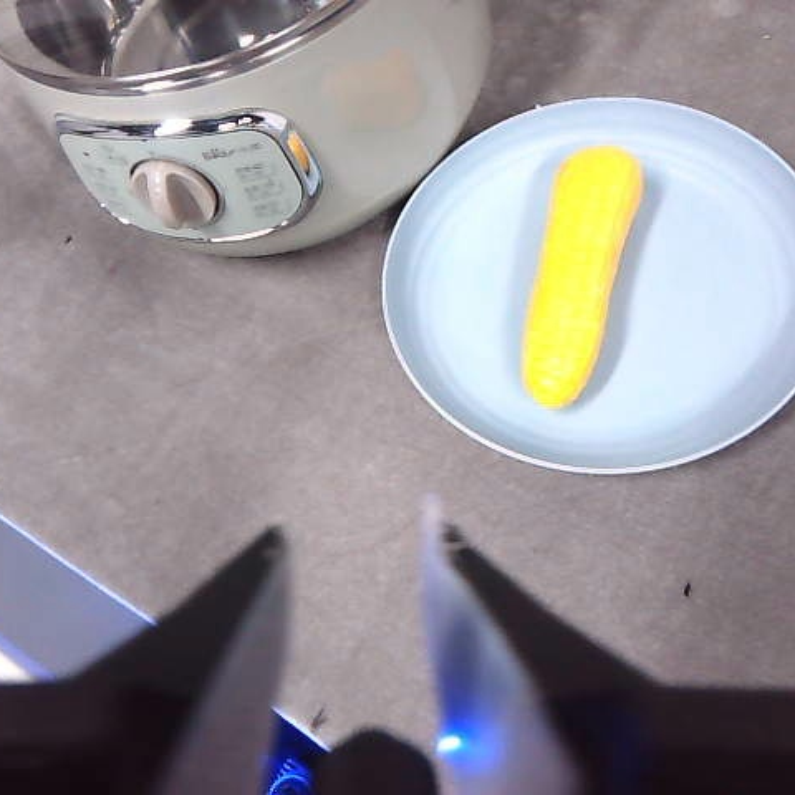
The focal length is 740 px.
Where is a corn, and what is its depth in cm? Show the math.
Position in the image: (597, 194)
Opposite edges: (538, 265), (612, 285)
Span in pixels = √((612 - 538)² + (285 - 265)²) = 77 px
Actual span ≈ 3.4 cm
Distance = focal length × actual span / span in pixels = 740 × 3.4 / 77 = 32.7 cm
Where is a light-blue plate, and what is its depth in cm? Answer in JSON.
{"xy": [724, 293], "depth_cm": 35.1}
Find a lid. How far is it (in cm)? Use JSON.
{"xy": [73, 45], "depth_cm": 39.8}
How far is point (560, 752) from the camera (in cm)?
7.1
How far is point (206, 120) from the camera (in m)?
0.313
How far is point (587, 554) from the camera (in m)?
0.320
